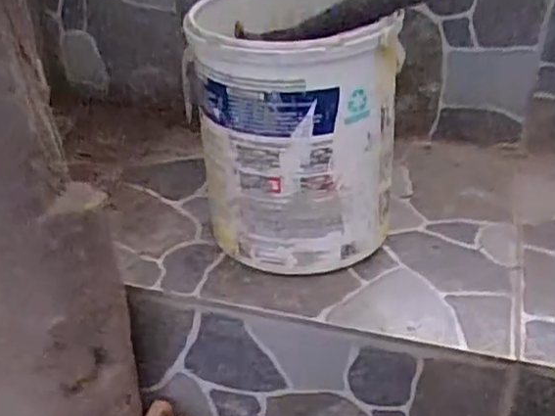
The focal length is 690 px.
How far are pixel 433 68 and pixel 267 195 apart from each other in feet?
0.916

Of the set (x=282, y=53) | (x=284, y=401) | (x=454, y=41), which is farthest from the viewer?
(x=454, y=41)

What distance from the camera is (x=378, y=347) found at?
0.537 m

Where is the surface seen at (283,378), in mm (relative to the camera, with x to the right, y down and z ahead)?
(5, 144, 584)

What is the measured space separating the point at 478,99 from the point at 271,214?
31.3 cm

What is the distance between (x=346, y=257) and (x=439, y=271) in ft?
0.264

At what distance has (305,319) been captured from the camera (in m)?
0.546

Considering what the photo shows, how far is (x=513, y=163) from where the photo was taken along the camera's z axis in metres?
0.731

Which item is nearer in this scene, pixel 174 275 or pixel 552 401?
pixel 552 401

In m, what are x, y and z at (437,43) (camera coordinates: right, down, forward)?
(0.169, -0.174, 0.725)

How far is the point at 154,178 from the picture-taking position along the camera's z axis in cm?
71.7

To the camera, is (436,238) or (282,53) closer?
(282,53)

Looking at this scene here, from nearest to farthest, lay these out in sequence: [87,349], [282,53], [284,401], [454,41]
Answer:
[282,53] → [87,349] → [284,401] → [454,41]

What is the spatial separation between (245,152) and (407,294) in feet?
0.580

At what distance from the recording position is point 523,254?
0.608m

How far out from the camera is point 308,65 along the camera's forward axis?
479 mm

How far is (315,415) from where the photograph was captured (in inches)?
23.33

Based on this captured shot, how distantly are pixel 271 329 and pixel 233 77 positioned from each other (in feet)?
0.666

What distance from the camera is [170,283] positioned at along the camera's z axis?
57.8 centimetres

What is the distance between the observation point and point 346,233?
56.9cm

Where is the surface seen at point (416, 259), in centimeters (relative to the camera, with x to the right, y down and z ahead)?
(12.2, 4.6, 60.5)

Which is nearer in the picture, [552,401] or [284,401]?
[552,401]

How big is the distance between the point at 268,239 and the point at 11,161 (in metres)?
0.213
